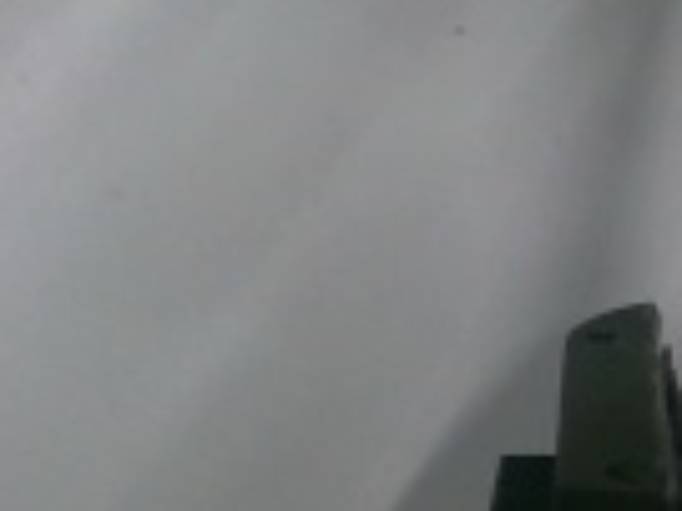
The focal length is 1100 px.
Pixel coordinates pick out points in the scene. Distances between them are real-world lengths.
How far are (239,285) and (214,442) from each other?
0.02 metres

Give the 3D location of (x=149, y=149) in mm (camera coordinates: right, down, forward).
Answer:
(-22, -12, 141)

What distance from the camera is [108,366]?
129 mm

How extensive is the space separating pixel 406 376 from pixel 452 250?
0.052ft

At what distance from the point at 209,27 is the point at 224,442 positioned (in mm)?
55

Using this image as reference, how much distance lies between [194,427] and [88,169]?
3.6 centimetres

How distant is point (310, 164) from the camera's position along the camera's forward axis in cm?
13.6

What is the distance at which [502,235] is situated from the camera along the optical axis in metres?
0.13

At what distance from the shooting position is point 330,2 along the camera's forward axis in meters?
0.15

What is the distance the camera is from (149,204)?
0.14 meters

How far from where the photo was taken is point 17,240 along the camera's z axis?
13.9 cm

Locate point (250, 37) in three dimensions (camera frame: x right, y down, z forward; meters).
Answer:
(-0.010, -0.027, 0.146)

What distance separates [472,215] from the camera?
12.8 cm

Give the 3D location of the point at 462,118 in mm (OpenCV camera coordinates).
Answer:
(15, -16, 134)

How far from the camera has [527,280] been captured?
123 millimetres

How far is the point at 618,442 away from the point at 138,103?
8.5cm

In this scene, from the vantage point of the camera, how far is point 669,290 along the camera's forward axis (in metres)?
0.11

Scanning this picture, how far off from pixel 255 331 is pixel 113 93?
3.8 cm
